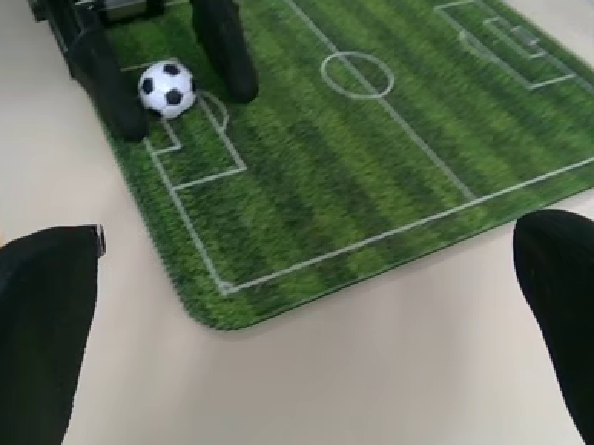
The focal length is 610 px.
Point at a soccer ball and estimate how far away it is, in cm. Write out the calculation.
Location: (168, 88)
Edge pixels: (151, 66), (182, 112)
Span in the image = √((182 − 151)² + (112 − 66)²) = 55 px
True span ≈ 2.2 cm
Depth = focal length × true span / span in the image = 610 × 2.2 / 55 = 24.4 cm
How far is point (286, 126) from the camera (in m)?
0.257
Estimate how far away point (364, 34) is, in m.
0.313
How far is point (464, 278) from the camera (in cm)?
20.9
